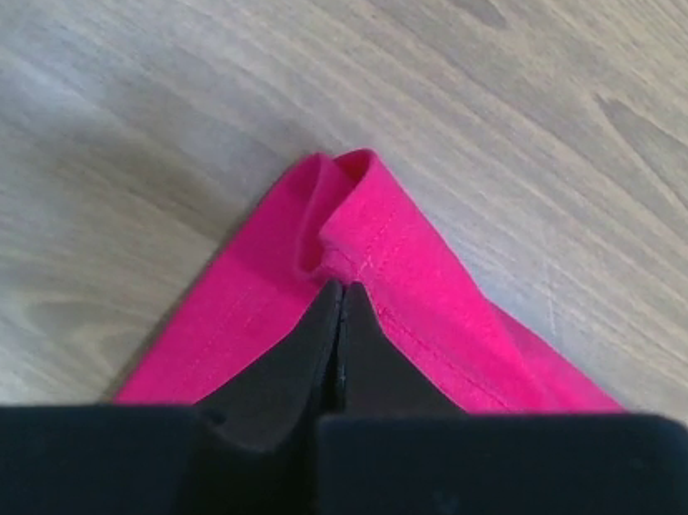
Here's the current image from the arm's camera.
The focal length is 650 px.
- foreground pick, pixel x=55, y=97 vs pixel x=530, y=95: Pixel x=55, y=97
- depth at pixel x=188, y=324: 214 mm
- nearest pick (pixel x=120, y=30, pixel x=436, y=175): Pixel x=120, y=30
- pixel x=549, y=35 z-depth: 237 mm
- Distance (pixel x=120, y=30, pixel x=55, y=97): 27 mm
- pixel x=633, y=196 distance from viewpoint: 263 mm
